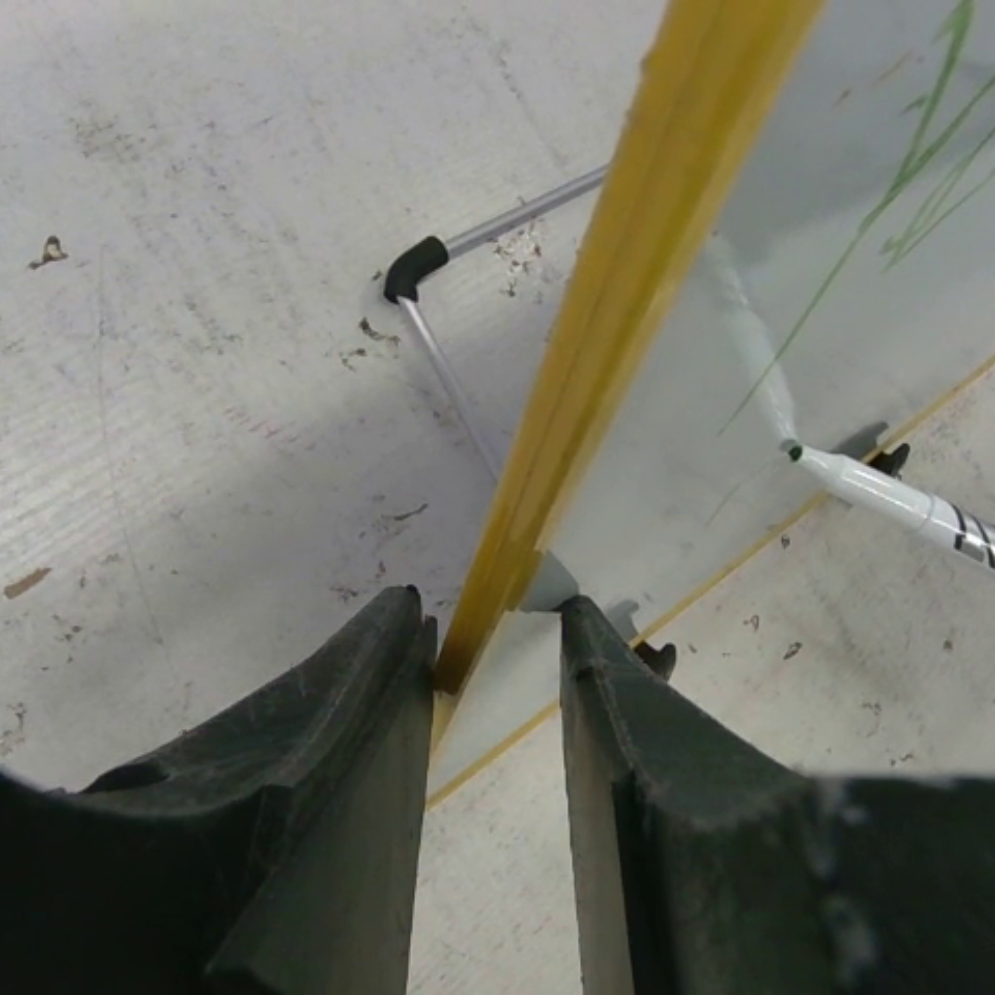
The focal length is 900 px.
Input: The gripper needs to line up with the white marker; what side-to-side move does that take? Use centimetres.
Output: 7.1 centimeters to the right.
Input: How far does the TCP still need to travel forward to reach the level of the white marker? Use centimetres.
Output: 3.8 centimeters.
